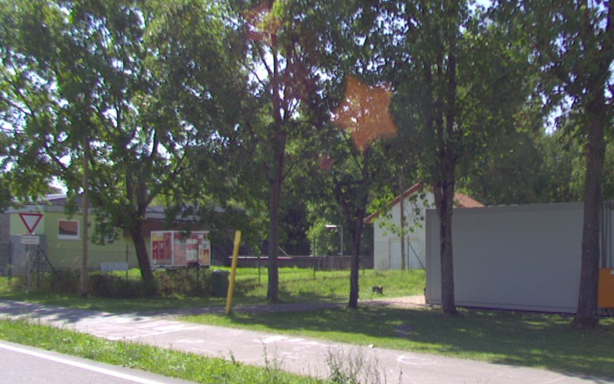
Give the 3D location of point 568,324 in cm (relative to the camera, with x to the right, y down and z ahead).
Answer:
(625, 305, 1391)

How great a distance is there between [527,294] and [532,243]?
1365mm

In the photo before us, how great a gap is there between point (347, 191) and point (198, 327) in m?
5.77

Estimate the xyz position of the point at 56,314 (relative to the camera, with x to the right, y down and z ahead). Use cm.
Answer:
(-607, 293, 1532)

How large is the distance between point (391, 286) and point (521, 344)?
18.2m

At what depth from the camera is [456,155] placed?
1389cm

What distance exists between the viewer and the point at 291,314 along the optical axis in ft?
50.3

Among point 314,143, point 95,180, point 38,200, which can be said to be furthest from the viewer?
point 38,200

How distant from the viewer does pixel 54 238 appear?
3544 cm

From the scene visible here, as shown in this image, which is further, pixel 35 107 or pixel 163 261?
pixel 163 261

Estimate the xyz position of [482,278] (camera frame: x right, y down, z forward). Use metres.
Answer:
(5.15, 2.44, 17.35)

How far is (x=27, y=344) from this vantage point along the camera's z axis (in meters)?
10.1

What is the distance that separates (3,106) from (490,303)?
21102 millimetres

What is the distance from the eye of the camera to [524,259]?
1653cm

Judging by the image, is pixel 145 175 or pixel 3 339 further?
pixel 145 175

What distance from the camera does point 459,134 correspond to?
13.6 metres

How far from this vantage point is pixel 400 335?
1083cm

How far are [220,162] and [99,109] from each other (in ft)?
22.4

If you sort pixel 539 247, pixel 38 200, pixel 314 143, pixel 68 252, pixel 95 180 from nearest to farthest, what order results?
pixel 539 247
pixel 314 143
pixel 95 180
pixel 38 200
pixel 68 252

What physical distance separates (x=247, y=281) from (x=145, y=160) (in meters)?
8.20

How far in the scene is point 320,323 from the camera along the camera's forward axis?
13.5 m

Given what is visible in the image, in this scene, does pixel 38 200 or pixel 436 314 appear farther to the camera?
pixel 38 200

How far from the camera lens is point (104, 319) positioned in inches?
549
